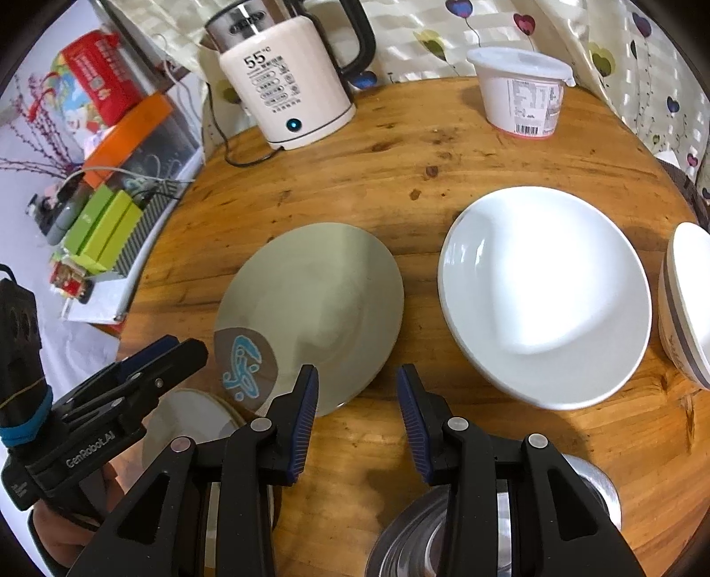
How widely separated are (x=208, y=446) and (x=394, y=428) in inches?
4.27

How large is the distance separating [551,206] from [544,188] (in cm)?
1.0

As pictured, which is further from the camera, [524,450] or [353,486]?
[353,486]

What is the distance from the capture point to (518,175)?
0.196m

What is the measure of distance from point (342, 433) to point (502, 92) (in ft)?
1.076

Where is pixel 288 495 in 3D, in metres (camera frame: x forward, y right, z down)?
(0.144, -0.044, 0.129)

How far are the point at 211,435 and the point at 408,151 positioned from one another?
0.313 metres

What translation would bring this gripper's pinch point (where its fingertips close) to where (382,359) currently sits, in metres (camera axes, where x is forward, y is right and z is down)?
(0.017, 0.014, -0.005)

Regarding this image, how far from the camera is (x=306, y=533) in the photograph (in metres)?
0.128

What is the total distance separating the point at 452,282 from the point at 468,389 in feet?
0.233

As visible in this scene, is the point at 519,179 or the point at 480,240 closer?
the point at 480,240

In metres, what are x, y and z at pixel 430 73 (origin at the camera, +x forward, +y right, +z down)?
(0.334, 0.130, -0.392)

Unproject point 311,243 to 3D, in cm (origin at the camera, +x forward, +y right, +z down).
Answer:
(20.9, -3.4, -4.5)

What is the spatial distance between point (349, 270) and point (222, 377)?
121 millimetres

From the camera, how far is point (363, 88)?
379 mm

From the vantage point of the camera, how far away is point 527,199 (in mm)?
115

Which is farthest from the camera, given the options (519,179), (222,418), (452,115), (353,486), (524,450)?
(452,115)

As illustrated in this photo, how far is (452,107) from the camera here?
0.276m

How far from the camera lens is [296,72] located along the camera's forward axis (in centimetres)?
23.6

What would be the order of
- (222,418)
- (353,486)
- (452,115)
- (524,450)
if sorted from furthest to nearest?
(452,115)
(222,418)
(353,486)
(524,450)

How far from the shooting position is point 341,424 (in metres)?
0.157

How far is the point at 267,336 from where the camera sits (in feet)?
0.633

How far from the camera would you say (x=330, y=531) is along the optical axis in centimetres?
12.6

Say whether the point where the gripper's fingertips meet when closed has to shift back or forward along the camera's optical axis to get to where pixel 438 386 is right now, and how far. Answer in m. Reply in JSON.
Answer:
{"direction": "forward", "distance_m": 0.020}

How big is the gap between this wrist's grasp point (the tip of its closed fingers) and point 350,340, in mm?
42

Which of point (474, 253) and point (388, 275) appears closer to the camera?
point (474, 253)

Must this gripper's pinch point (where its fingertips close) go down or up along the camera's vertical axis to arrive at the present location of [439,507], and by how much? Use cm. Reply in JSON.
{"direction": "down", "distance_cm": 5.6}
